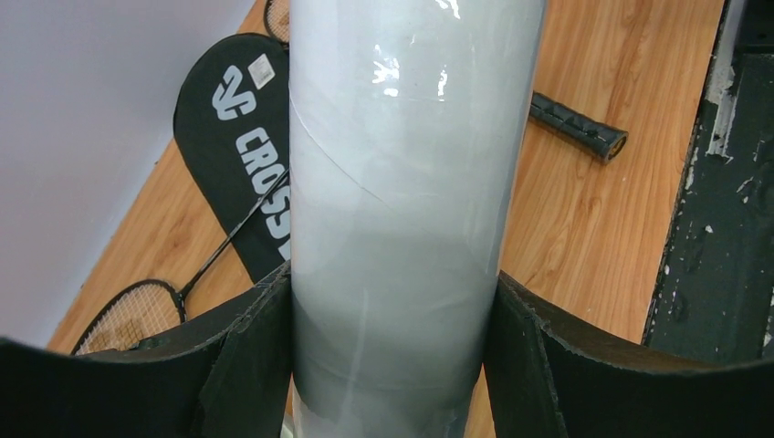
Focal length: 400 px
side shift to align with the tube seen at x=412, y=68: right: 0.5 centimetres
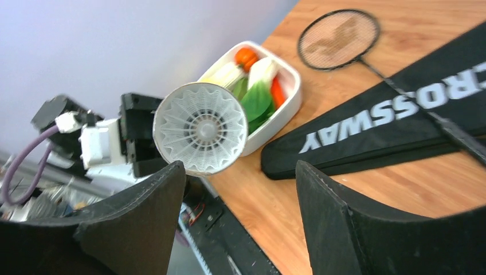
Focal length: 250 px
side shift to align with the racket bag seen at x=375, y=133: right: 26.6 centimetres
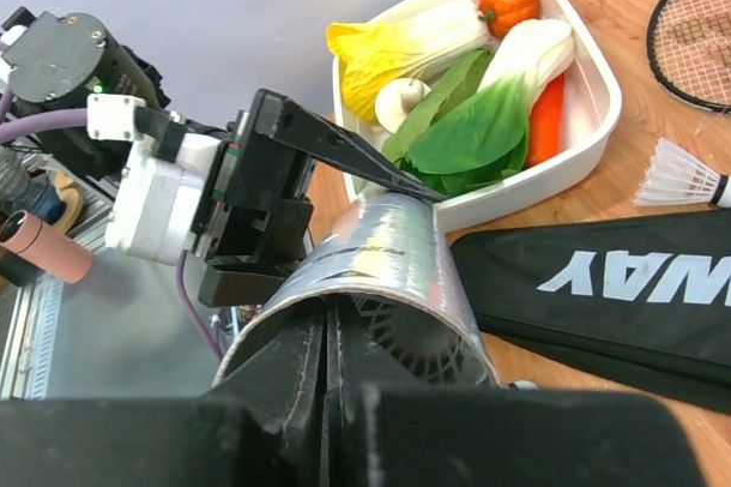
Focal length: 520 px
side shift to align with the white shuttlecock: right: 30.2 centimetres
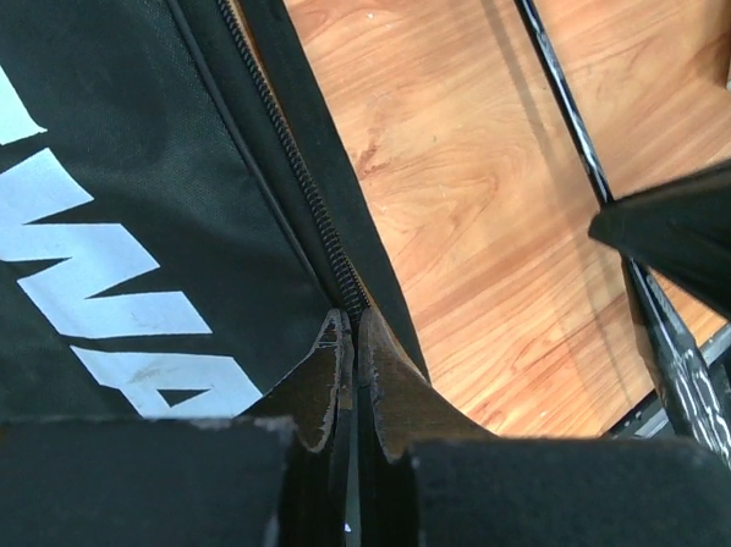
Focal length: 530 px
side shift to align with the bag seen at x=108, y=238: left: 8.2 centimetres
